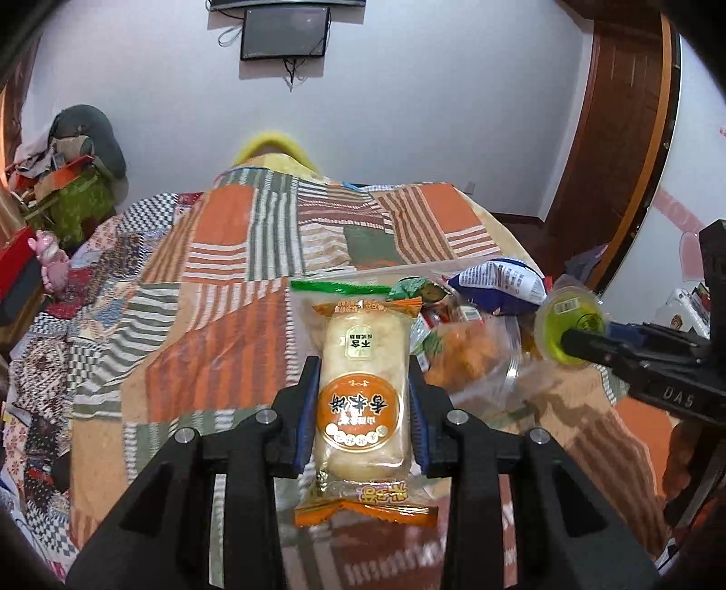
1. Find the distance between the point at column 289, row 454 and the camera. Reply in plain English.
0.066 m, roughly.
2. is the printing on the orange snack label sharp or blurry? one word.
sharp
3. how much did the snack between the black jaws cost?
can't tell from the photo
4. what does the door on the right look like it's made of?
it looks like it's made of dark brown wood.
